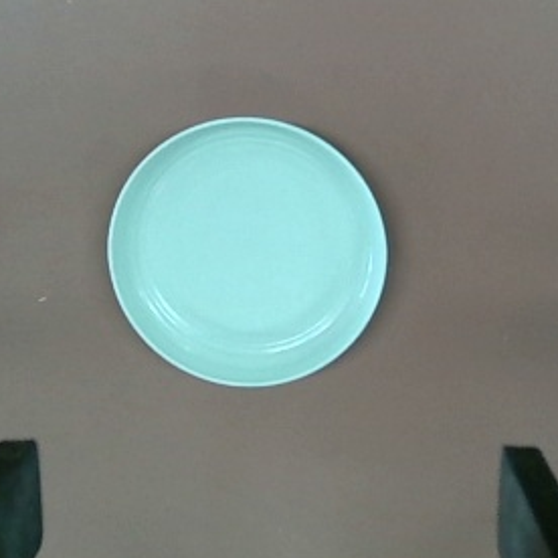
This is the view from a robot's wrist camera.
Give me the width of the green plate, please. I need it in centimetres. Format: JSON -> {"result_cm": 20.1}
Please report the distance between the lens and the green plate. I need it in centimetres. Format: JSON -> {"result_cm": 57.7}
